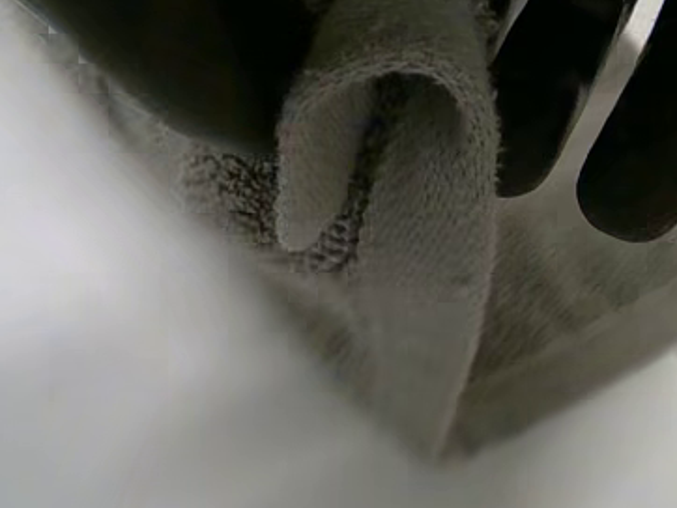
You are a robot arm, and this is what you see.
the spot at pixel [625, 273] depth from viewpoint (centimeters): 25.8
viewer distance to the spot at pixel [509, 253] (centimeters): 24.9
viewer distance to the spot at pixel [591, 363] (centimeters): 23.5
the spot at pixel [619, 458] range from camera (centimeters): 22.1
nearest to cam (the spot at pixel [614, 352]|the spot at pixel [70, 226]): spot at pixel [70, 226]
the spot at pixel [199, 359] depth (centimeters): 19.8
distance between the spot at pixel [619, 458] and the spot at pixel [614, 352] (centimeters): 3.6
3D distance between the spot at pixel [70, 226] and the spot at pixel [199, 359] (centimeters): 5.1
